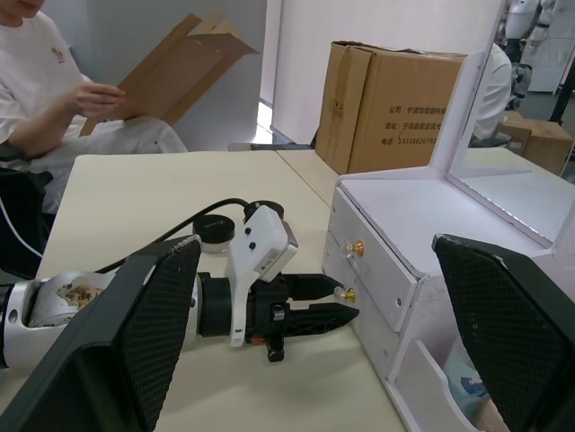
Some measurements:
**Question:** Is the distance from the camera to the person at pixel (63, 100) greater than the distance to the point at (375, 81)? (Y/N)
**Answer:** Y.

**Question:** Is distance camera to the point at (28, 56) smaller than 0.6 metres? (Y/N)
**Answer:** N.

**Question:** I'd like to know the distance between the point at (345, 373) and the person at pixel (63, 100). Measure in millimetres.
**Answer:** Approx. 873 millimetres.

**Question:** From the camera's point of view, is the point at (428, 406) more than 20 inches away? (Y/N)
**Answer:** N.

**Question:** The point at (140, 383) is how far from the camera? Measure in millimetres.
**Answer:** Approx. 65 millimetres.

